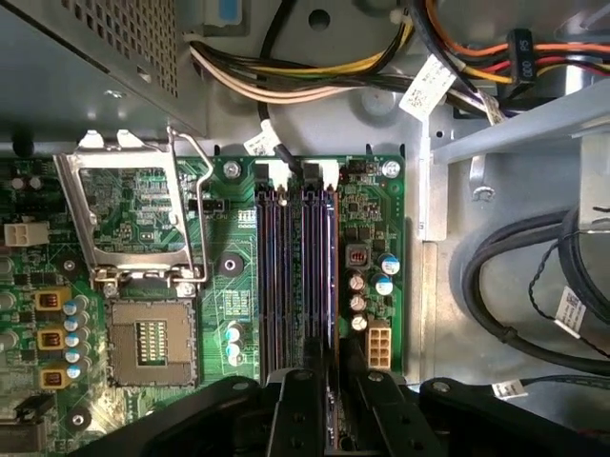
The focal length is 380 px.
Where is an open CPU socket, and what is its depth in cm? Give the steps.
Location: (148, 333)
Edge pixels: (108, 343), (194, 341)
Size in pixels = √((194 - 108)² + (343 - 341)²) = 86 px
Real size ≈ 4.0 cm
Distance from the camera = focal length · real size / size in pixels = 380 · 4.0 / 86 = 17.7 cm
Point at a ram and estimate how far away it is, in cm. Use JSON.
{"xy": [334, 287], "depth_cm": 15.7}
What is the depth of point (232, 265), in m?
0.174
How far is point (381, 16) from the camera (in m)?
0.176
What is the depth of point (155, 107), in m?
0.120
